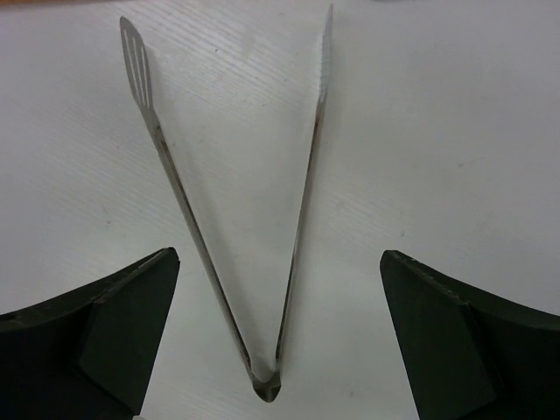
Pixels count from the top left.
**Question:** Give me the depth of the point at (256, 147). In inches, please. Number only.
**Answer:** 9.7

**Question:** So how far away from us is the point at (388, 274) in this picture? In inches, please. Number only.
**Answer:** 5.5

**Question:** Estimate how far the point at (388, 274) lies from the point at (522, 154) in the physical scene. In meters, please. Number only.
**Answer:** 0.195

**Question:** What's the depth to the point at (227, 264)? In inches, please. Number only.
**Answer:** 9.9

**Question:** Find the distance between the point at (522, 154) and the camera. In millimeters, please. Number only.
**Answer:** 257

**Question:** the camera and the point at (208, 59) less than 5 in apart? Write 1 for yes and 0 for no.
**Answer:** 0

